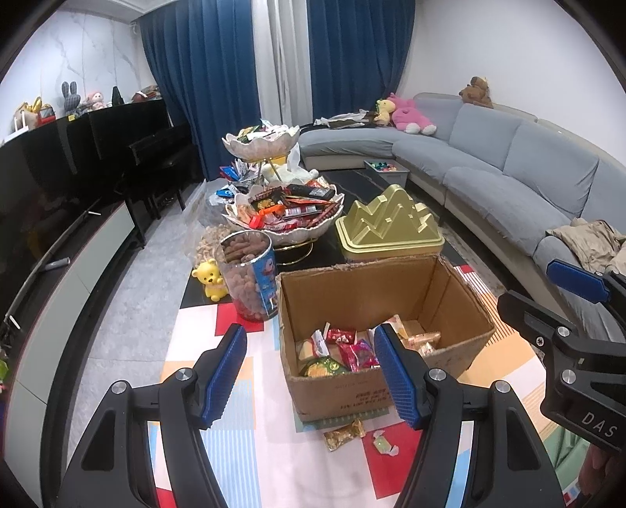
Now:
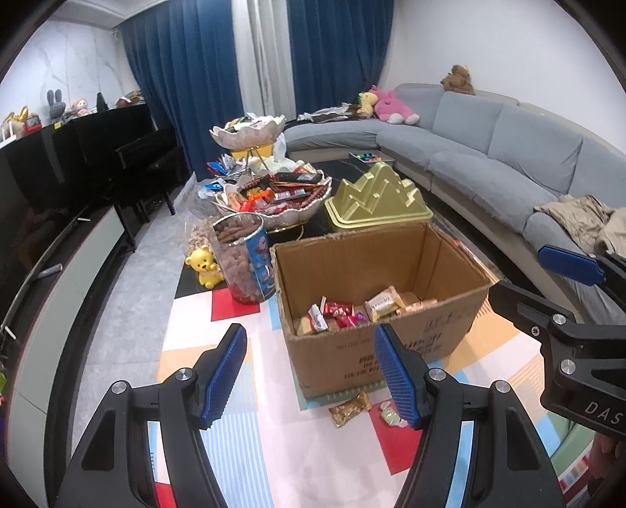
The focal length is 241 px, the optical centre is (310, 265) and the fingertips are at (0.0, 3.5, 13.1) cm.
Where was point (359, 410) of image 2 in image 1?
[353, 437]
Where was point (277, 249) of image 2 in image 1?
[283, 278]
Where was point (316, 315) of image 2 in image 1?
[318, 340]
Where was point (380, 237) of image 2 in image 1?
[388, 269]
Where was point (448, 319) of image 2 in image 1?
[447, 362]
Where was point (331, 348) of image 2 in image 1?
[330, 387]
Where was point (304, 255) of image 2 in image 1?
[310, 284]
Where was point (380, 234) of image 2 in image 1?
[389, 266]
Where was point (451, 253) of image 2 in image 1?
[459, 291]
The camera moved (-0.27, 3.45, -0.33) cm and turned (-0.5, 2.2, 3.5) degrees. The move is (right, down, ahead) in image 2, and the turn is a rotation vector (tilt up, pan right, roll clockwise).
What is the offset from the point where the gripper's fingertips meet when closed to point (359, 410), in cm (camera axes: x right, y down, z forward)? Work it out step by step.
Same point in image 1: (353, 437)
Lens distortion: too large to triangulate
Depth: about 25.9 cm
Right of the camera: about 6.2 cm
Down from the camera: about 18.2 cm
Offset = (right, down, depth) - fingertips = (6.2, 18.2, 25.9) - (0.0, 3.5, 13.1) = (6.2, 14.7, 12.8) cm
Would closing now pinch that exact spot? no
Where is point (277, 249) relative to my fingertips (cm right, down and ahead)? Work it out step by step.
Same point in image 1: (283, 278)
Lens distortion: small
Corrected for the turn = (283, 278) rotated by (0.5, -2.2, -3.5) degrees = (274, 278)
Shift in y = 278 - 249 = 29 px
Pixels from centre = 278 - 265 = 13 px
Depth = (focal length * move down - pixels from centre * move ahead) / shift = (241 * 3.45 - 13 * (-0.33)) / 29 = (831.45 - (-4.29)) / 29 = 835.74 / 29 = 28.8 cm
Right of the camera = (x - centre x) * depth / focal length = (277 - 310) * 28.8 / 241 = -3.9 cm
Down from the camera = (y - centre y) * depth / focal length = (249 - 265) * 28.8 / 241 = -1.9 cm
Offset = (right, down, depth) - fingertips = (-3.9, -1.9, 28.8) - (0.0, 3.5, 13.1) = (-3.9, -5.4, 15.7) cm
Would closing now pinch that exact spot? no
